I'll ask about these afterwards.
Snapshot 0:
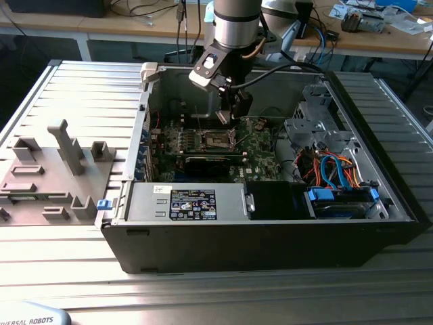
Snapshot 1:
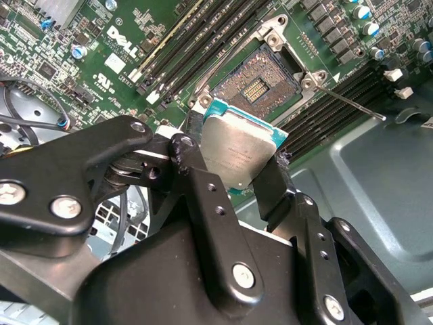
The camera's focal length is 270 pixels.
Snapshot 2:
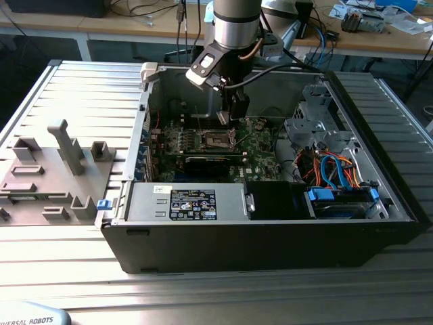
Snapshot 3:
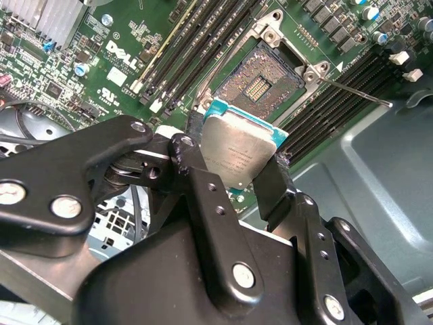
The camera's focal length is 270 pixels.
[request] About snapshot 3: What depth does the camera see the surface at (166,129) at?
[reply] around 12.7 centimeters
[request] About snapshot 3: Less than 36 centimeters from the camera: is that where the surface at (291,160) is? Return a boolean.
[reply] true
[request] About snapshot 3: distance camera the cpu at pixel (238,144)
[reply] around 14.0 centimeters
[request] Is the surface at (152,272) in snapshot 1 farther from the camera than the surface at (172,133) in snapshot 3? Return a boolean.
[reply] false
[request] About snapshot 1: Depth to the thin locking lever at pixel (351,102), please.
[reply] around 23.1 centimeters
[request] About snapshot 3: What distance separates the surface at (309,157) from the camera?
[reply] around 26.0 centimeters
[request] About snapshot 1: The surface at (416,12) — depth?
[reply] around 19.2 centimeters
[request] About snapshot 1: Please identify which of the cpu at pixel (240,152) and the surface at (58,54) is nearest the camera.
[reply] the cpu at pixel (240,152)
